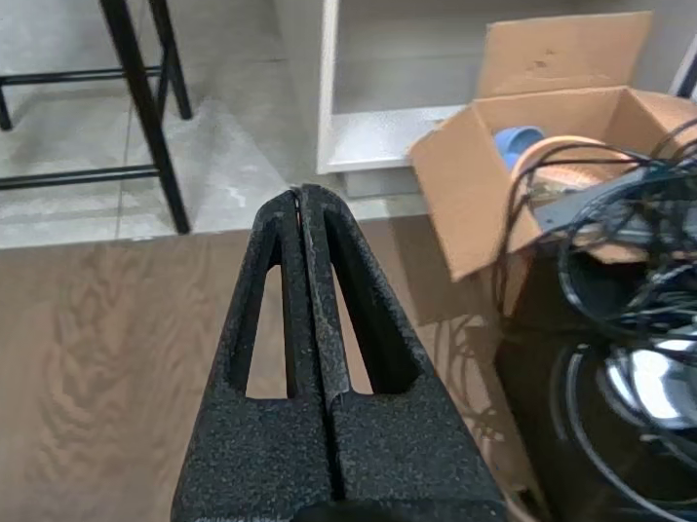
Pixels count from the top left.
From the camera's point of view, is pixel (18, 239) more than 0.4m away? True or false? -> true
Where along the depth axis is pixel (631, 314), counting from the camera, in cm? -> 64.1
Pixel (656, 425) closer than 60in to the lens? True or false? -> true
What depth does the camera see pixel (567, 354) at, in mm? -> 685
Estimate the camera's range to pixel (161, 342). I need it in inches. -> 36.6
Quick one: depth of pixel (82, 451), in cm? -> 80.1
